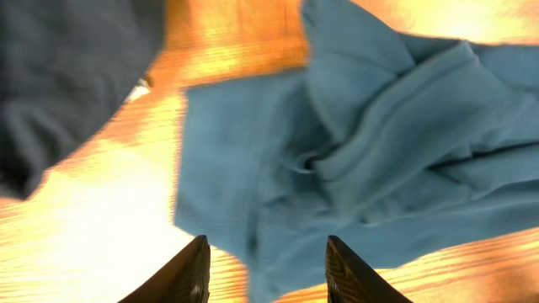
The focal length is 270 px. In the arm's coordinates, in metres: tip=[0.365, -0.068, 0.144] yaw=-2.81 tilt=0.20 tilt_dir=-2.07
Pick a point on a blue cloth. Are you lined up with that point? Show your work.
Blue cloth: at (369, 147)
Where the gripper would land: (242, 136)
Error right in the picture ≈ 0.120 m
Error up in the picture ≈ -0.015 m
Picture right, in the arm's axes = (cos(yaw), sin(yaw)) = (cos(-2.81), sin(-2.81)) = (-0.946, -0.326)
Picture up, in the arm's axes = (-sin(yaw), cos(yaw)) = (0.326, -0.946)
Move = error right × picture right + error up × picture up = 0.120 × (-0.946, -0.326) + (-0.015) × (0.326, -0.946) = (-0.118, -0.025) m
Goal = tip + move = (0.365, -0.068) + (-0.118, -0.025) = (0.247, -0.093) m
Distance to move = √((-0.118)² + (-0.025)²) = 0.121 m
Lined up (within 0.02 m)? 0.121 ≥ 0.02, so no
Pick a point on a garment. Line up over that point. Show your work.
Garment: at (81, 46)
Where the gripper would land: (242, 136)
Error right in the picture ≈ -0.085 m
Error up in the picture ≈ 0.069 m
Picture right, in the arm's axes = (cos(yaw), sin(yaw)) = (cos(-2.81), sin(-2.81)) = (-0.946, -0.326)
Picture up, in the arm's axes = (-sin(yaw), cos(yaw)) = (0.326, -0.946)
Move = error right × picture right + error up × picture up = -0.085 × (-0.946, -0.326) + 0.069 × (0.326, -0.946) = (0.103, -0.038) m
Goal = tip + move = (0.365, -0.068) + (0.103, -0.038) = (0.468, -0.106) m
Distance to move = √(0.103² + (-0.038)²) = 0.110 m
Lined up already (within 0.02 m)? 0.110 ≥ 0.02, so no
